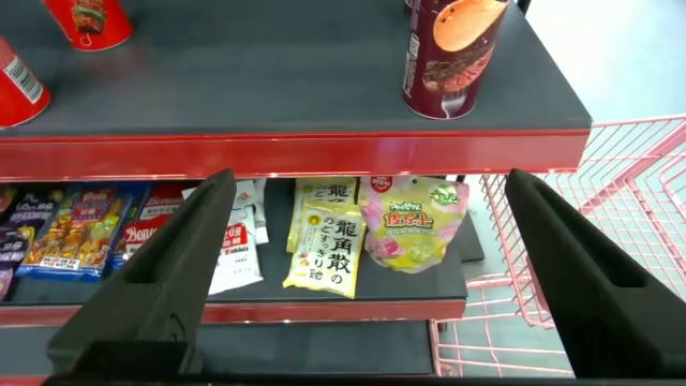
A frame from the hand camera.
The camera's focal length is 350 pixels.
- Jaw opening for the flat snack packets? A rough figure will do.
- 12 cm
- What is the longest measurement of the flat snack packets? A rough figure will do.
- 18 cm
